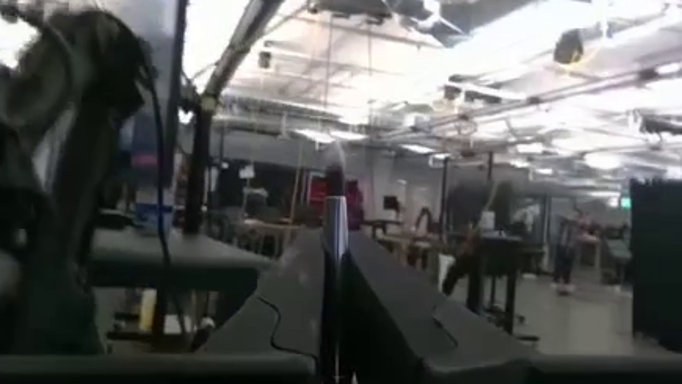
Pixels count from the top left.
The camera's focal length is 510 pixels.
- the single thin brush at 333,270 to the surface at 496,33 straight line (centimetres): 466
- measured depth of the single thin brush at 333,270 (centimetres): 9
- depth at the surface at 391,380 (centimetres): 7
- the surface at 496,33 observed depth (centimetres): 435
